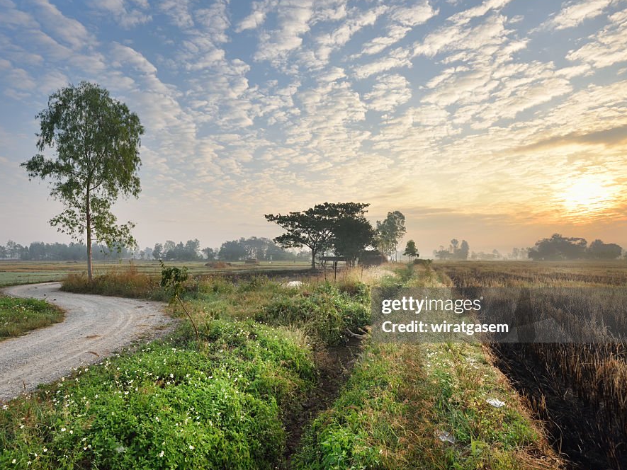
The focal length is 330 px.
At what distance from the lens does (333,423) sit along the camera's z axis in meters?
5.84

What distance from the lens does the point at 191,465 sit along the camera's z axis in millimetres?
4367

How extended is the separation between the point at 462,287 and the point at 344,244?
3174cm

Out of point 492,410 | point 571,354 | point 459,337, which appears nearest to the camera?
point 492,410

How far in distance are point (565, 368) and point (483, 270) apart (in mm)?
36366

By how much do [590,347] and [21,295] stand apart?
2397cm

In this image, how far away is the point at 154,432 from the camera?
433 centimetres

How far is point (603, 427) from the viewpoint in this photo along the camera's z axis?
6292 mm

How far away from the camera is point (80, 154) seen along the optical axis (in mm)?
22404

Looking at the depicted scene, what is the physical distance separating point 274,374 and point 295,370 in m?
0.98

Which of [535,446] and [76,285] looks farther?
[76,285]

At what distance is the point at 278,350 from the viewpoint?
8.45 metres

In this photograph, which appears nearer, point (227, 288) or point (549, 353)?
point (549, 353)

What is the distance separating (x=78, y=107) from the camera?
22594 millimetres

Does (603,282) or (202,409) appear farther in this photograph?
(603,282)

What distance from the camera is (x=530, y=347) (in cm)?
1097

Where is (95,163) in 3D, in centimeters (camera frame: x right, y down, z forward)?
(-1570, -516, 2282)

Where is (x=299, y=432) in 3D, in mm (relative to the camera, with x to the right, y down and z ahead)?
(-296, 4009, 6591)

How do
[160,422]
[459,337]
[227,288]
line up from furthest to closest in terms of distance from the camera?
[227,288]
[459,337]
[160,422]

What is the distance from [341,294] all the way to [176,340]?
10287mm

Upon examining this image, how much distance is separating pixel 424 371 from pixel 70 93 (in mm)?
28200

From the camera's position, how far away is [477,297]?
2015cm

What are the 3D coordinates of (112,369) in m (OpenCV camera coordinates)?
(-3.93, 2.64, 6.20)
